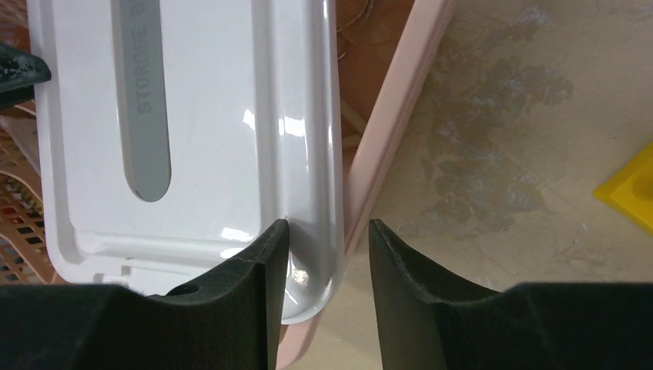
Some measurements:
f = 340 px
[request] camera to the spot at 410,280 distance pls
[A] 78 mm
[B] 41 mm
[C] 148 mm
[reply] A
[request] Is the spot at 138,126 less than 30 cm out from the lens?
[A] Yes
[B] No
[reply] A
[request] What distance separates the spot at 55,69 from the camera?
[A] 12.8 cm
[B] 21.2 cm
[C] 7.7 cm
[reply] B
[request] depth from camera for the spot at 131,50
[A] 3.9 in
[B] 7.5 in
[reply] B
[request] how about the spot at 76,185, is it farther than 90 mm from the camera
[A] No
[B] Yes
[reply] B
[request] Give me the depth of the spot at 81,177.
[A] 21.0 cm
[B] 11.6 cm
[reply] A
